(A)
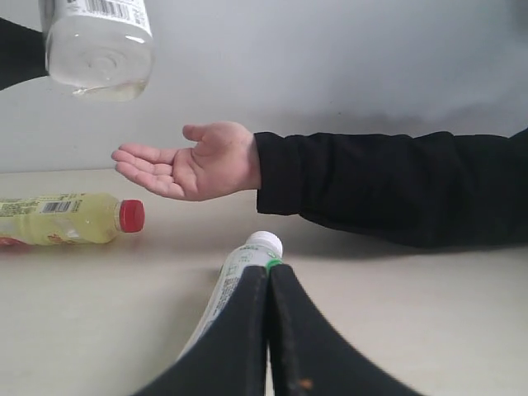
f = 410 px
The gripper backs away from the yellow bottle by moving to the right.
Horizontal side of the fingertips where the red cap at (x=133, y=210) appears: left
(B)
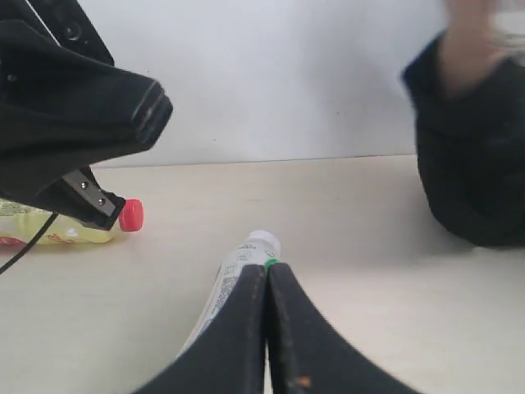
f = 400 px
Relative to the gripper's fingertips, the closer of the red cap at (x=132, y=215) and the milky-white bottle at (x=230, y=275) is the milky-white bottle.
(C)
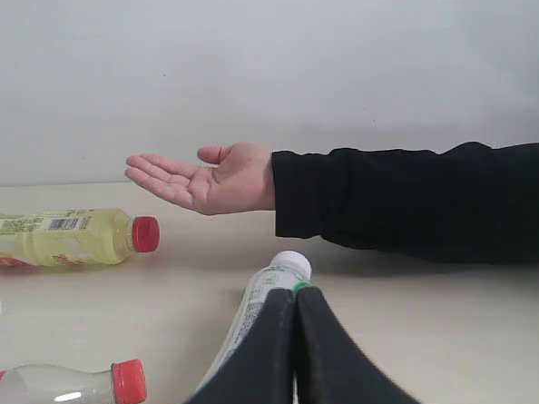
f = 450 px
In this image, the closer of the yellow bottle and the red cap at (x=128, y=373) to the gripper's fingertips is the red cap.
